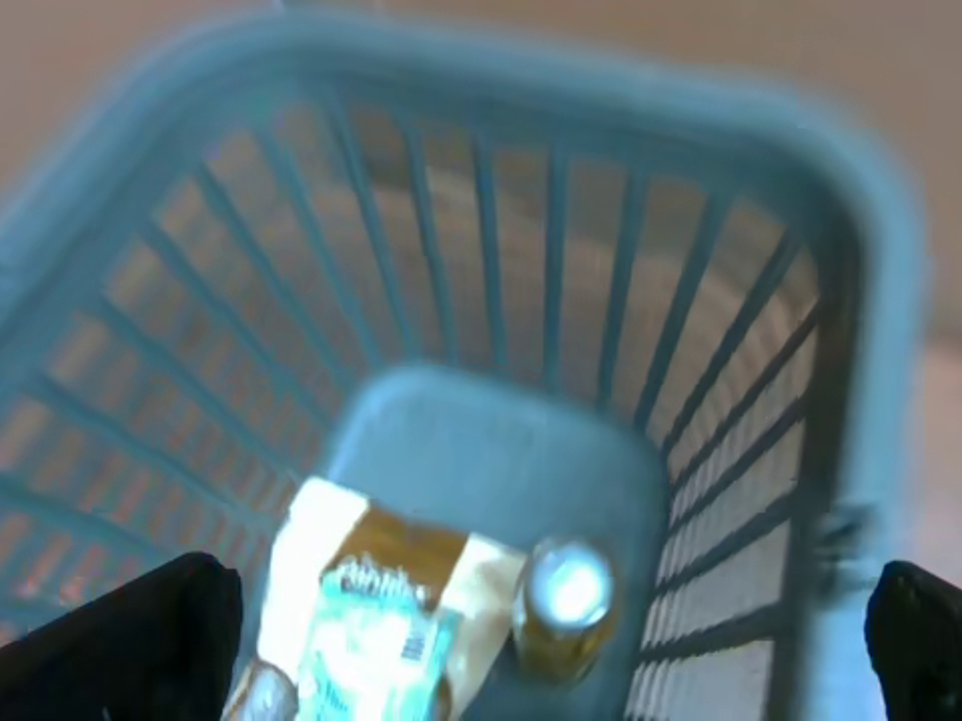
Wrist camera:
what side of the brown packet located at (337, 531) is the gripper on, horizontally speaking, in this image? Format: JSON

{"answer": "right"}

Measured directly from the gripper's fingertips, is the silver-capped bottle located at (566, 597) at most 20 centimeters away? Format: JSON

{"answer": true}

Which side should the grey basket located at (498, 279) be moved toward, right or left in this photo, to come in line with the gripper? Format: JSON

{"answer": "right"}

